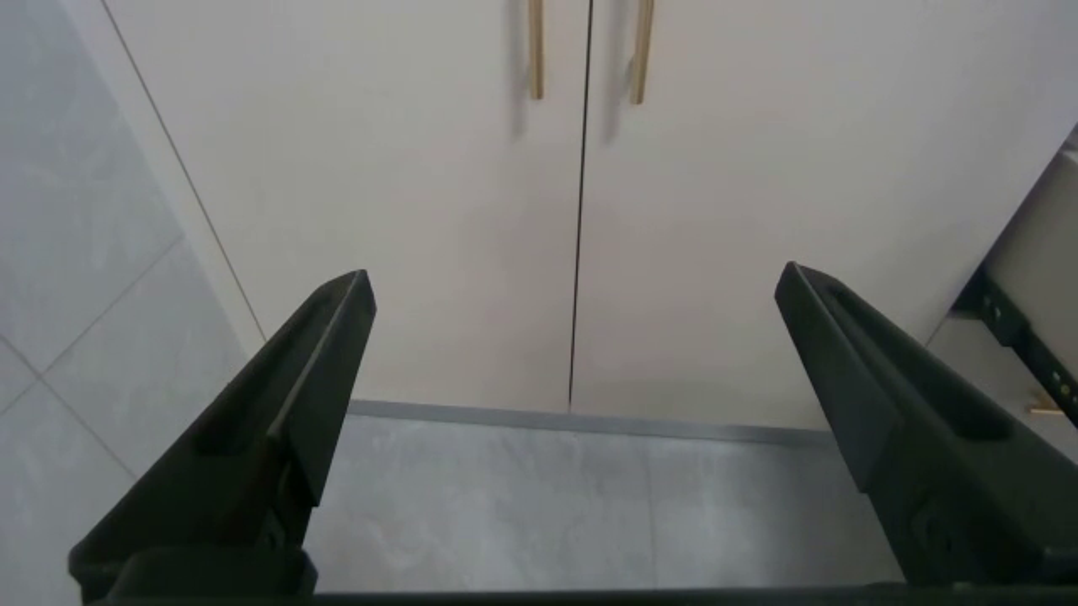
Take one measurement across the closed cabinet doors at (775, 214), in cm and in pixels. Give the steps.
True span ≈ 41.7 cm
Opposite edges: (585, 214), (1011, 214)
Apparent span = 1011 − 585 = 426 px
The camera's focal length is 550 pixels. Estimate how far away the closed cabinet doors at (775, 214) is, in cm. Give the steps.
Distance = focal length × true span ÷ apparent span = 550 × 41.7 ÷ 426 = 53.8 cm
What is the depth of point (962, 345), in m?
0.65
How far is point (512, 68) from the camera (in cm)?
46.3
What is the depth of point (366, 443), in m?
0.88
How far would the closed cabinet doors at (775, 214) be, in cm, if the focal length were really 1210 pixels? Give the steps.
Distance = focal length × true span ÷ apparent span = 1210 × 41.7 ÷ 426 = 118.4 cm
